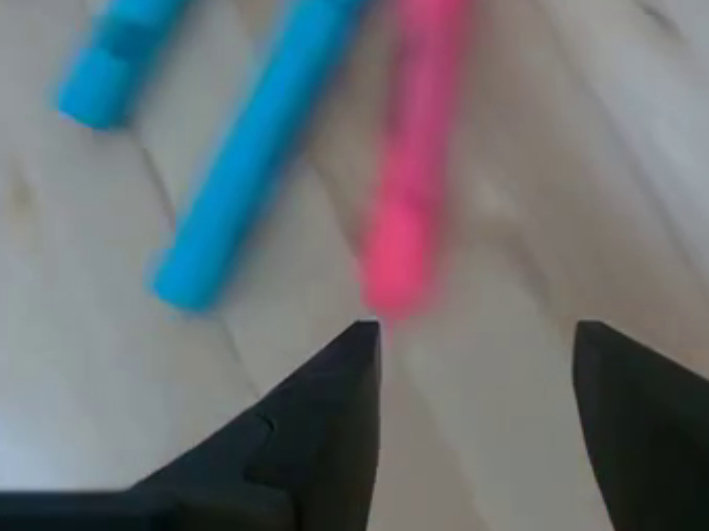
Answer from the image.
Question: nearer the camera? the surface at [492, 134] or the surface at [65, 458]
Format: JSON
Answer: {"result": "surface at [492, 134]"}

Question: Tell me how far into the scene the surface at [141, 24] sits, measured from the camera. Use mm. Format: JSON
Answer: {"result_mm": 198}

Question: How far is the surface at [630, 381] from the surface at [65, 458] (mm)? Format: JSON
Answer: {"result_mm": 189}

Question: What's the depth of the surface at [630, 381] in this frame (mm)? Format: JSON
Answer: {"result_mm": 80}

